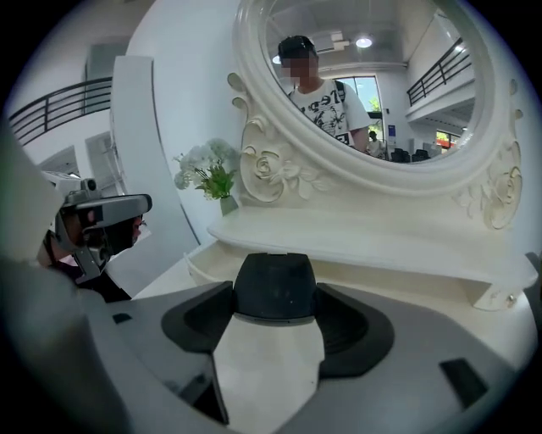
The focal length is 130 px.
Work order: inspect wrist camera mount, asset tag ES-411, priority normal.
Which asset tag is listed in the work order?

ES-411

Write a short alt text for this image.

A gripper in front of an ornate white dressing table with flowers beside its mirror.

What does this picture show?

A wide-angle view from a gripper facing a white vanity table with an ornate mirror, in which a person in a black cap and a patterned white T-shirt is reflected.

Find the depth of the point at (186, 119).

Approximately 368 mm.

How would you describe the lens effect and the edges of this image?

It has strong fisheye distortion, with dark, rounded corners.

